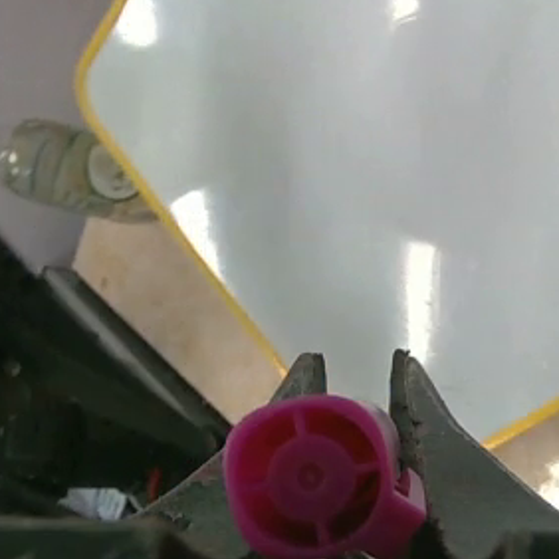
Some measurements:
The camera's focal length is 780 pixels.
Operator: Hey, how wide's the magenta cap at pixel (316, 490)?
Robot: about 15 mm
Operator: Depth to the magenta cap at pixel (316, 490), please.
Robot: about 71 mm
